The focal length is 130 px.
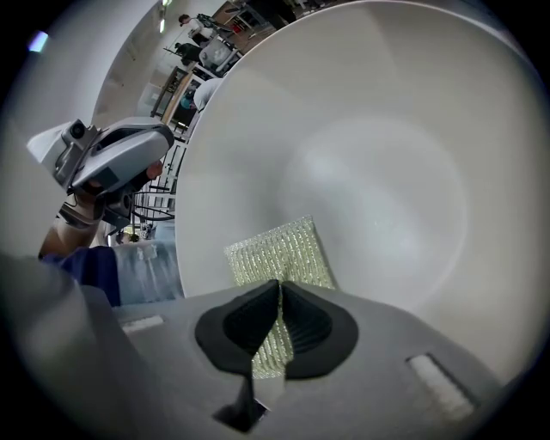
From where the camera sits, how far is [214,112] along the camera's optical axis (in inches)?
3.67

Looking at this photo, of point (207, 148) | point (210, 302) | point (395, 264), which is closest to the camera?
point (210, 302)

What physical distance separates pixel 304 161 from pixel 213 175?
9.4cm

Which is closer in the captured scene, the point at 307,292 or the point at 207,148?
the point at 307,292

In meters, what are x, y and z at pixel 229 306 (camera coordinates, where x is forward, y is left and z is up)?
(0.060, 0.027, -0.049)

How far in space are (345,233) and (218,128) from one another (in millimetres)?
152

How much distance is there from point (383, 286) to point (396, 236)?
0.044 metres

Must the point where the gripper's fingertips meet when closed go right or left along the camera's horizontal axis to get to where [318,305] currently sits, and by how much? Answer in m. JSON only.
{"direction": "right", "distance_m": 0.030}

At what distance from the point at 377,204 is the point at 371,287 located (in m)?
0.073

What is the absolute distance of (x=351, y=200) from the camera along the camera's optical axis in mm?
110

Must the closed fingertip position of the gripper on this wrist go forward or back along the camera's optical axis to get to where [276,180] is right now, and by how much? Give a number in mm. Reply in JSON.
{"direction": "forward", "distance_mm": 29}

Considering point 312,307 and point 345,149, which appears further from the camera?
point 345,149

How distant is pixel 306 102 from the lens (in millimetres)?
102

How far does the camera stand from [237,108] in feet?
0.324

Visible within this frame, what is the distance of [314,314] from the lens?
0.211ft

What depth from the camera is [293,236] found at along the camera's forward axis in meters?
0.123

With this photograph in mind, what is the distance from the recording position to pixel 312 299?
2.79 inches

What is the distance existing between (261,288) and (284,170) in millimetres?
113

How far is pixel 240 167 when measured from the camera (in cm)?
12.9

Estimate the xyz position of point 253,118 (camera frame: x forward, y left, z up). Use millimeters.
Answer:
(109, 25, 96)

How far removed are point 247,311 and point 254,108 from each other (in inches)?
6.44

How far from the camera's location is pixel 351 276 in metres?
0.100

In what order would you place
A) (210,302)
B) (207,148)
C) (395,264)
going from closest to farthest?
(210,302) → (395,264) → (207,148)

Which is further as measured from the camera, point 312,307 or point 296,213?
point 296,213

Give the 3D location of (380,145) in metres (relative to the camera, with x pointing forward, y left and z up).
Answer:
(0.093, -0.094, 0.065)

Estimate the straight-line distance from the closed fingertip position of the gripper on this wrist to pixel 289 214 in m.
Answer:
0.062

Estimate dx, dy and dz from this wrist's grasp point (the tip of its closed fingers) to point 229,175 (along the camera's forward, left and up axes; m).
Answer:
(0.021, 0.043, 0.095)
